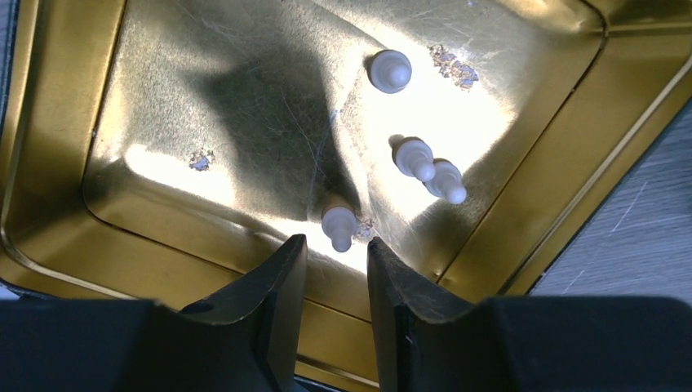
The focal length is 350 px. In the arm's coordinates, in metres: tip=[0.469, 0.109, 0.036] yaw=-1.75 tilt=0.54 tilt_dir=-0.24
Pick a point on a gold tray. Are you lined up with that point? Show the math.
Gold tray: at (161, 85)
Spot straight below the gripper: (334, 243)
Gap right in the picture ~ -0.066 m
Gap up in the picture ~ 0.063 m
Picture right, in the arm's axes = (cos(yaw), sin(yaw)) = (cos(-1.75), sin(-1.75)) = (-0.178, -0.984)
Picture up, in the arm's axes = (-sin(yaw), cos(yaw)) = (0.984, -0.178)
Move = gap right * picture right + gap up * picture up = -0.066 * (-0.178, -0.984) + 0.063 * (0.984, -0.178) = (0.074, 0.054) m
New position = tip + move = (0.469, 0.109) + (0.074, 0.054) = (0.543, 0.163) m
Distance to move = sqrt(0.074**2 + 0.054**2) = 0.092 m
Lined up (within 0.02 m)? 0.092 >= 0.02, so no
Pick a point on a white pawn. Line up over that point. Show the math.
White pawn: at (445, 187)
Spot straight below the gripper: (334, 243)
Gap right in the picture ~ 0.045 m
Gap up in the picture ~ 0.024 m
Picture right, in the arm's axes = (cos(yaw), sin(yaw)) = (cos(-1.75), sin(-1.75)) = (-0.178, -0.984)
Picture up, in the arm's axes = (-sin(yaw), cos(yaw)) = (0.984, -0.178)
Move = gap right * picture right + gap up * picture up = 0.045 * (-0.178, -0.984) + 0.024 * (0.984, -0.178) = (0.016, -0.049) m
New position = tip + move = (0.469, 0.109) + (0.016, -0.049) = (0.485, 0.060) m
Distance to move = sqrt(0.016**2 + (-0.049)**2) = 0.052 m
Lined up to begin with (within 0.02 m)? 0.052 >= 0.02, so no
